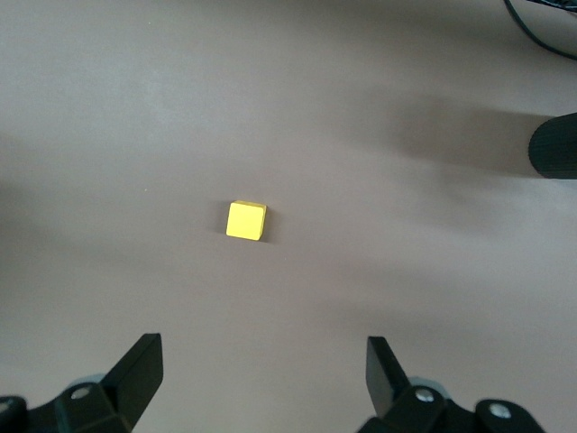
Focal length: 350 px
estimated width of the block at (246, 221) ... 0.06 m.
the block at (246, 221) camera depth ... 0.51 m.
